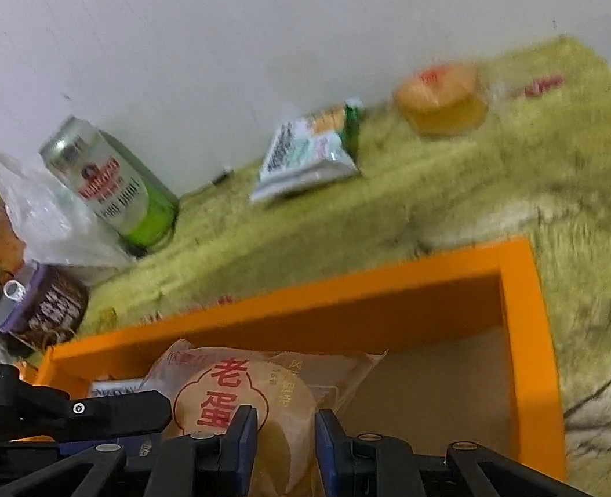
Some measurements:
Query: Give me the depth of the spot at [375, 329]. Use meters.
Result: 0.214 m
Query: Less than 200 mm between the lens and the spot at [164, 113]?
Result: no
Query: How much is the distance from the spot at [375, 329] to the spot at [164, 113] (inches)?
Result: 12.8 in
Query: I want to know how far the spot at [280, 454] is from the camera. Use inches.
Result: 5.0 in
